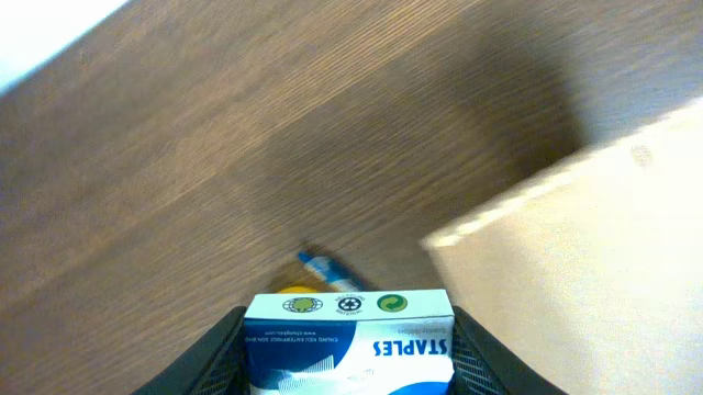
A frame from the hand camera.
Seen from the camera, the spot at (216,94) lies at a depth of 26.8 cm.
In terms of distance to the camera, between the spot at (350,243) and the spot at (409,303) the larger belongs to the spot at (350,243).
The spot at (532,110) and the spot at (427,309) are 21.5 cm apart.
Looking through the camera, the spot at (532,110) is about 24.7 cm away.
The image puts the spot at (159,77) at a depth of 27.2 cm.
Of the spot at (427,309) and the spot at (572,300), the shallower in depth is the spot at (427,309).
